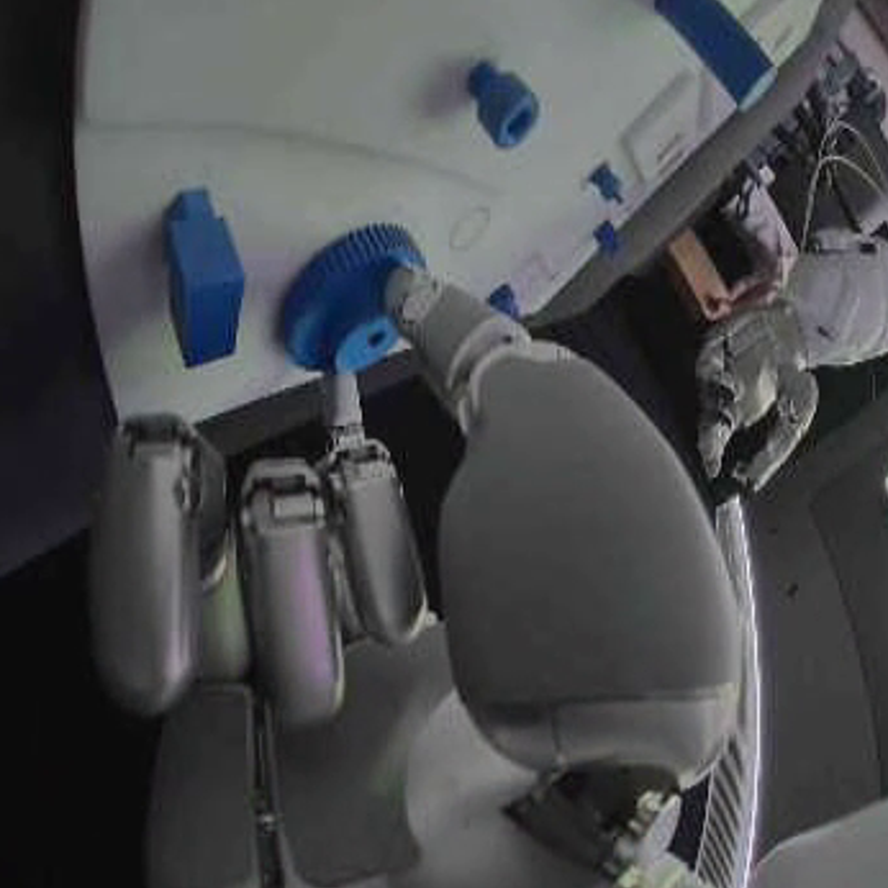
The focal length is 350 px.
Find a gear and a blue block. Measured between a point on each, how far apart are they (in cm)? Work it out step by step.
Gear: at (355, 301), depth ≈ 11.6 cm
Blue block: at (204, 275), depth ≈ 5.4 cm
Gap in the image plane ≈ 1.9 cm
Depth gap = 11.6 − 5.4 = 6.2 cm
Straight-line distance = √(gap in the image plane² + depth gap²) = √(1.9² + 6.2²) = 6.5 cm
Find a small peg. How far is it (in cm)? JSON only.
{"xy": [504, 103], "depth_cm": 6.2}
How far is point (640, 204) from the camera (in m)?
0.286
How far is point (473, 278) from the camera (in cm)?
20.6
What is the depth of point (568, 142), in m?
0.135
